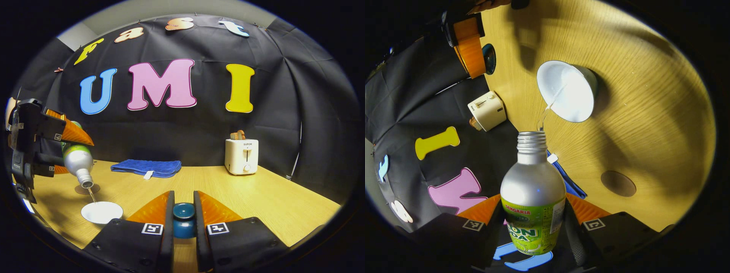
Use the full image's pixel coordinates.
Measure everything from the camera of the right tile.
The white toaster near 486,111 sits 463 mm from the camera.
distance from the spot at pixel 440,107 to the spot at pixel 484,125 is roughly 299 mm
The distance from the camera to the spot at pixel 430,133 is 411 mm.
